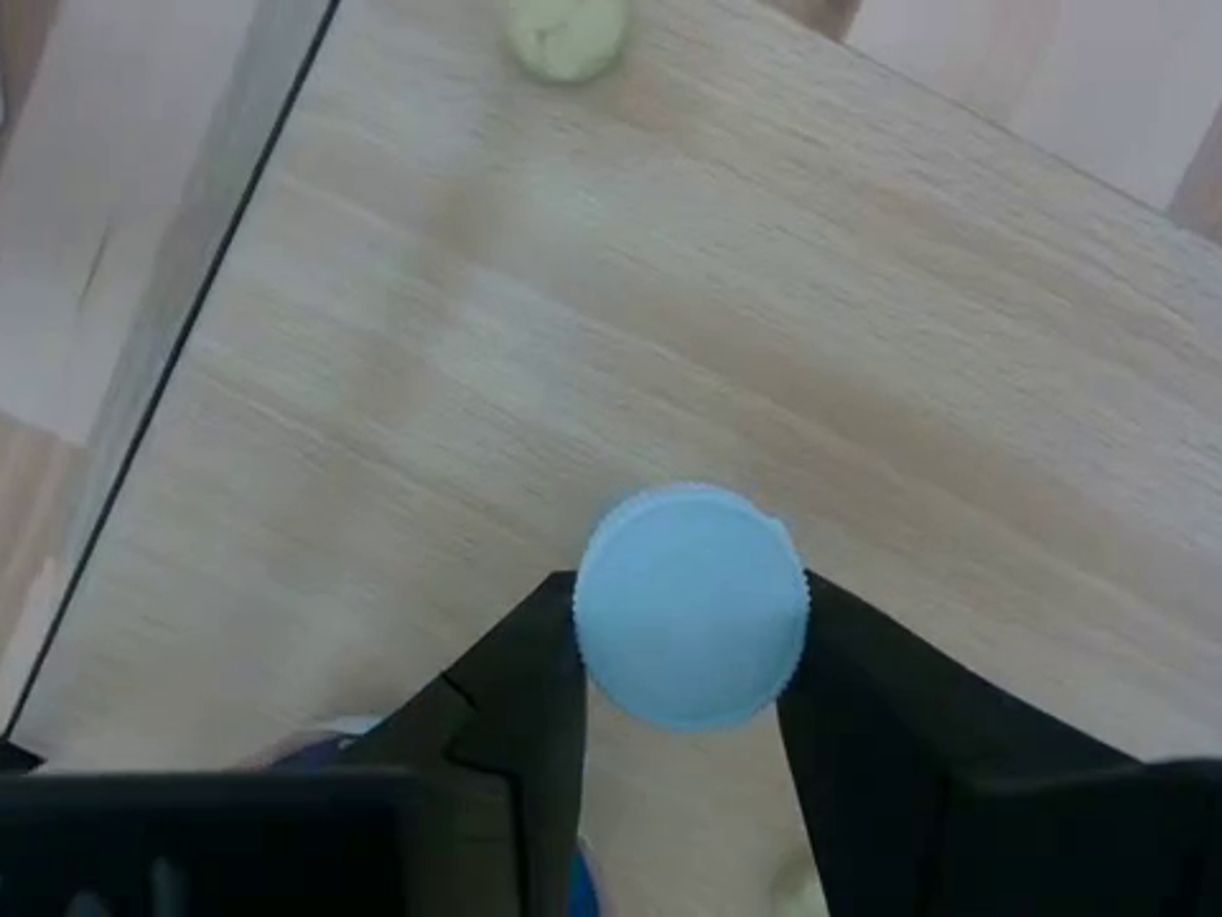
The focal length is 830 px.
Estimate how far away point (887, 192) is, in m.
0.154
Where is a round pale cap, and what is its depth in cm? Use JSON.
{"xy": [691, 607], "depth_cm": 9.0}
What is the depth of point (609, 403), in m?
0.159
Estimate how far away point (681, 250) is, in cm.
15.6
